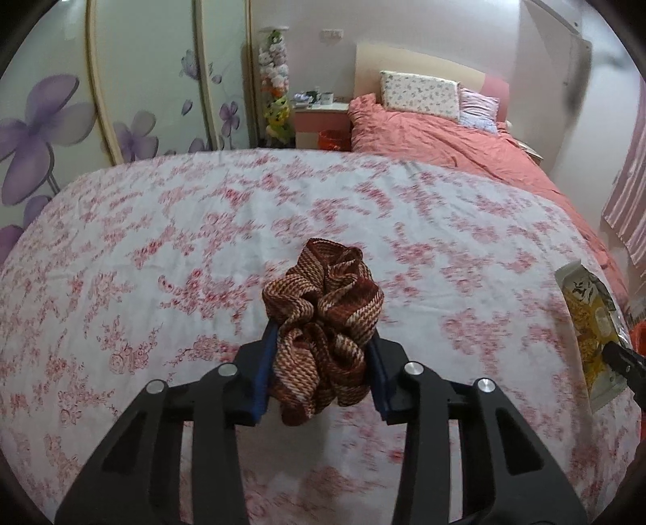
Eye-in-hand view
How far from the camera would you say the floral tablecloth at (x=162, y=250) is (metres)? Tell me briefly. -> The distance from the camera to the floral tablecloth at (x=162, y=250) is 0.203 m.
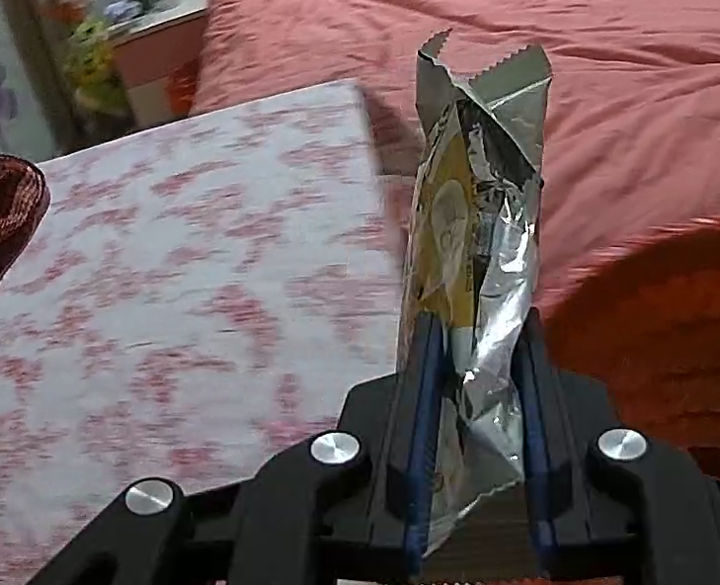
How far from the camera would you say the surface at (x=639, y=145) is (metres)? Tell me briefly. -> The distance from the camera to the surface at (x=639, y=145) is 0.761 m.
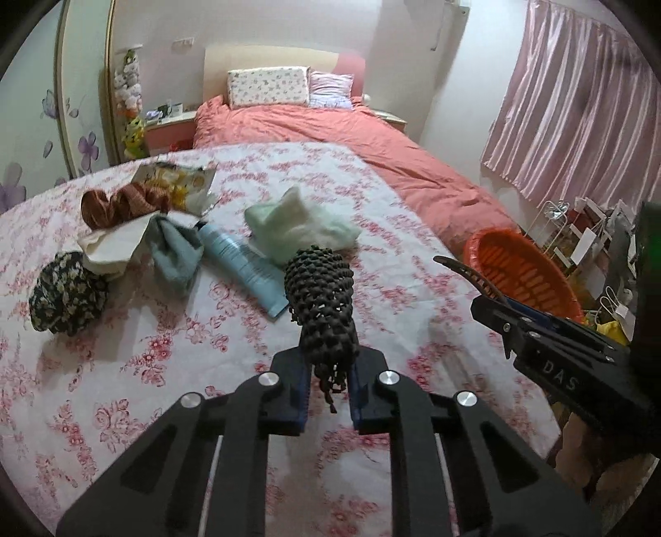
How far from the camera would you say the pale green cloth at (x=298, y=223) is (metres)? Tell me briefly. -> The distance from the camera to the pale green cloth at (x=298, y=223) is 0.197 m.
